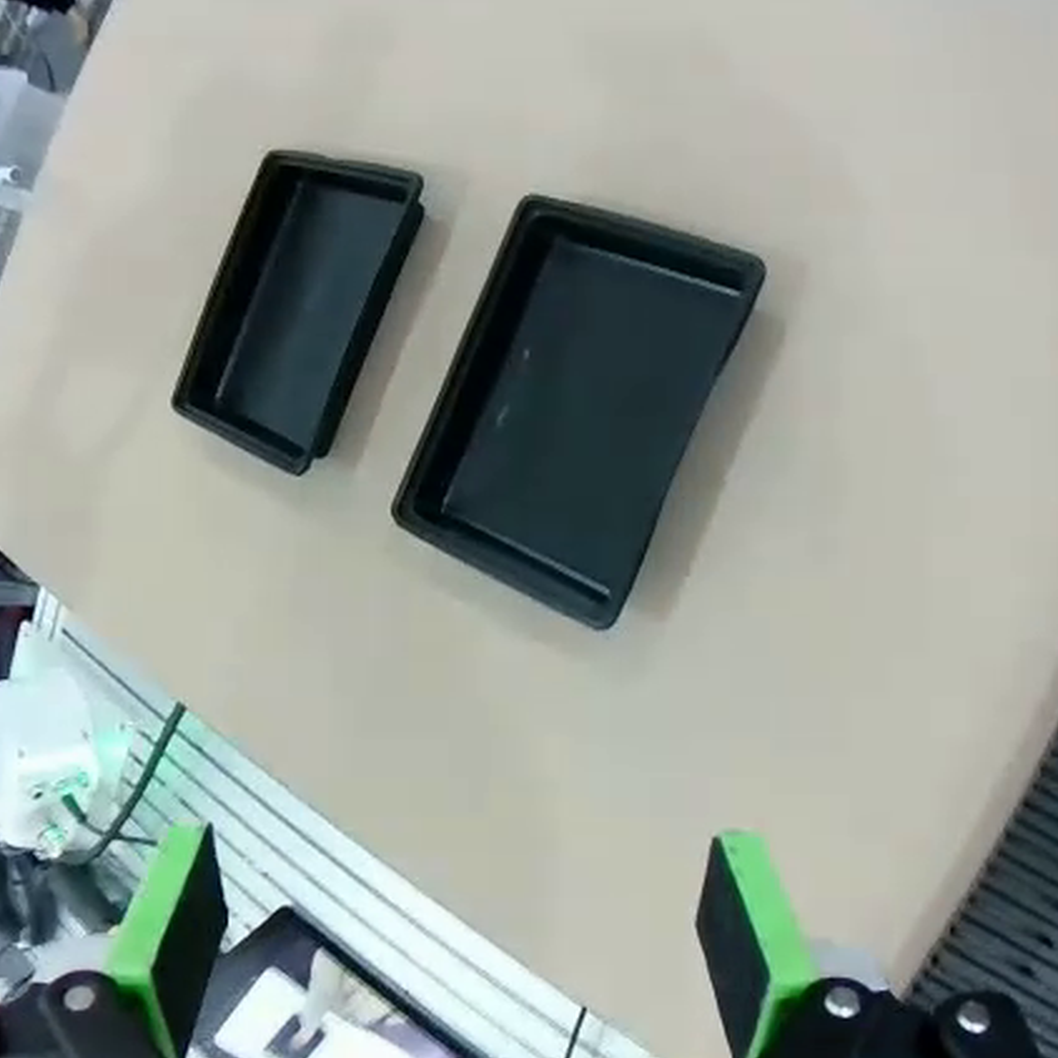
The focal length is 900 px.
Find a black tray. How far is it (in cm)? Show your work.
Location: (607, 319)
Edges: (496, 578), (649, 224)
Span in the image = √((649 − 496)² + (578 − 224)²) = 386 px
Physical span ≈ 19.1 cm
Depth = focal length × physical span ÷ span in the image = 900 × 19.1 ÷ 386 = 44.5 cm
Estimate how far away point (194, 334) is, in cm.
56.9
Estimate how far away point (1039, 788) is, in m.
0.310
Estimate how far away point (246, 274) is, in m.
0.567
